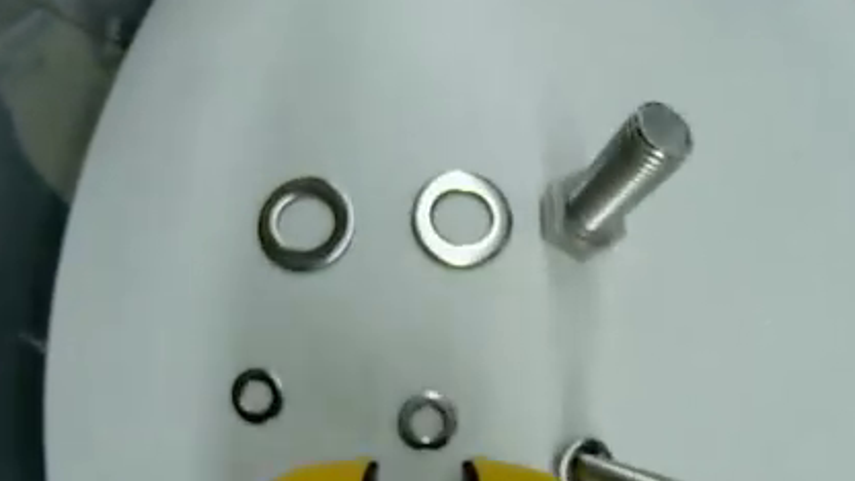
will need to grip the small washer located at x=455, y=181, how wide is it
Report lengths in centimeters. Answer: 3.4
